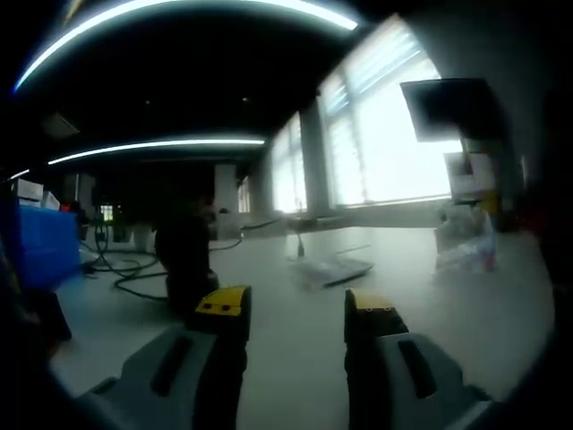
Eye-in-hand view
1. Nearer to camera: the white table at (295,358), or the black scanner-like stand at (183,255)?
white table
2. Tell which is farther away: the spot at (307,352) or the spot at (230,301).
spot at (307,352)
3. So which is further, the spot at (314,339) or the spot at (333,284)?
spot at (333,284)
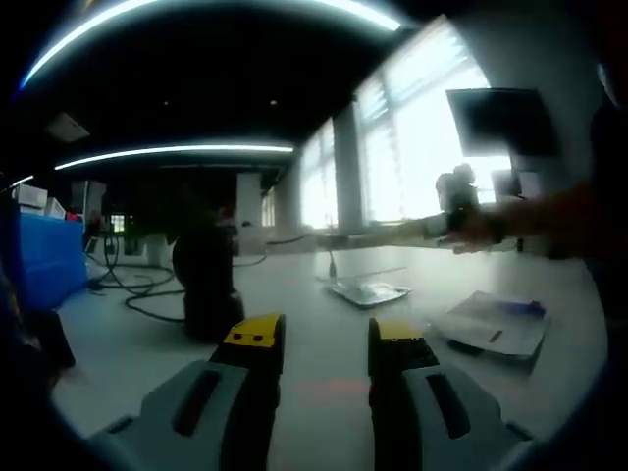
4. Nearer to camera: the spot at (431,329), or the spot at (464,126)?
spot at (431,329)
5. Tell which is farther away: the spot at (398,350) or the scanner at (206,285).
scanner at (206,285)
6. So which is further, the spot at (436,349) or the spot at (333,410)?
spot at (436,349)
